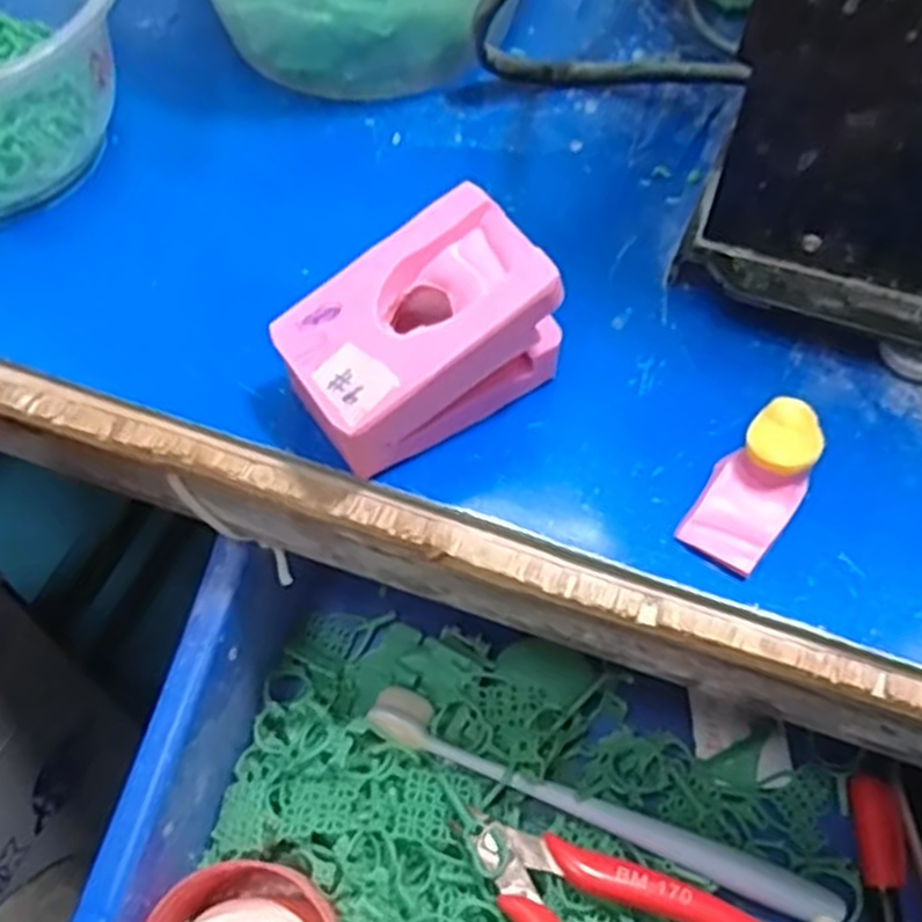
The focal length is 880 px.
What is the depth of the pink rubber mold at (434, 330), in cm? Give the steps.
Opposite edges: (314, 419), (544, 252)
True span ≈ 8.0 cm
Span in pixels = √((544 - 314)² + (419 - 252)²) = 284 px
Distance from the camera = focal length · true span / span in pixels = 880 · 8.0 / 284 = 24.8 cm
